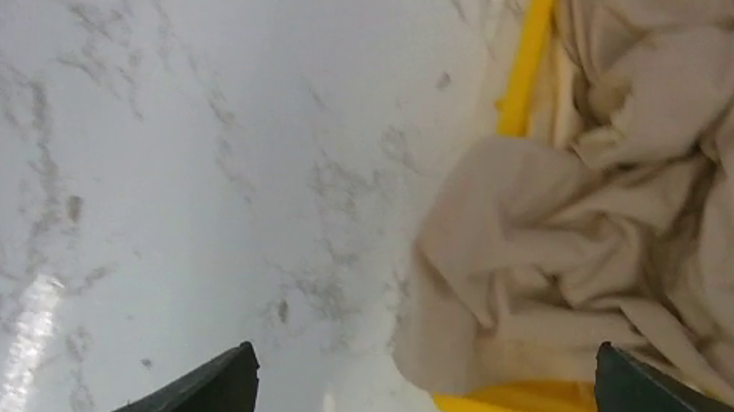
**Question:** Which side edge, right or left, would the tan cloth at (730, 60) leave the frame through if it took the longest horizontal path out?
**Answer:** left

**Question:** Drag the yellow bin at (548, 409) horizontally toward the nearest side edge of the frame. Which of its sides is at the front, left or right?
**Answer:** right

